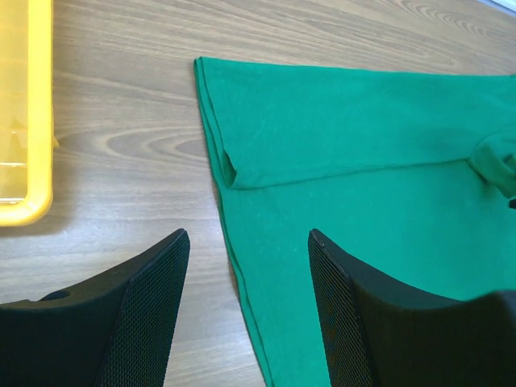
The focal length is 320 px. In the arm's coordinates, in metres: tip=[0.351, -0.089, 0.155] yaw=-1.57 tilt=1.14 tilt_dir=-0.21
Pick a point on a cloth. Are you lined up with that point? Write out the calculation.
Cloth: pixel (395, 163)
Where the gripper would land if it went straight down: (185, 247)
Offset right in the image ≈ 0.257 m
Offset up in the image ≈ 0.110 m
Image right, in the arm's axes = (cos(yaw), sin(yaw)) = (cos(-1.57), sin(-1.57)) = (0.001, -1.000)
Image up, in the arm's axes = (-sin(yaw), cos(yaw)) = (1.000, 0.001)
Move = offset right × image right + offset up × image up = 0.257 × (0.001, -1.000) + 0.110 × (1.000, 0.001) = (0.110, -0.257) m
New position = tip + move = (0.351, -0.089) + (0.110, -0.257) = (0.461, -0.346) m
Length of the move = √(0.110² + (-0.257)²) = 0.280 m
Lined up (within 0.02 m)? 0.280 ≥ 0.02, so no
